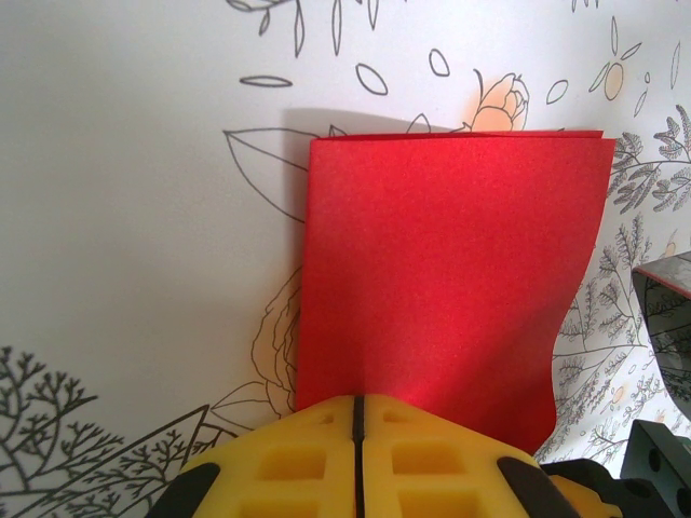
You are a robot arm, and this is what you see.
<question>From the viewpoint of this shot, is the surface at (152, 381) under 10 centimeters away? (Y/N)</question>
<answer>Y.</answer>
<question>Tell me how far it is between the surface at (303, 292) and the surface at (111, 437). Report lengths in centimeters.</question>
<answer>3.7 centimeters.</answer>
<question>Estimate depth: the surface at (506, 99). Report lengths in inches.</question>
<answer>3.6 inches.</answer>
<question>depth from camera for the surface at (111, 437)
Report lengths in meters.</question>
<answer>0.065 meters.</answer>
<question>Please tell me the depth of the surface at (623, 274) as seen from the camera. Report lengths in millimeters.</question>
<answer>154 millimeters.</answer>
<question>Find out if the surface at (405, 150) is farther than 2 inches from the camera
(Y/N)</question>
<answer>Y.</answer>
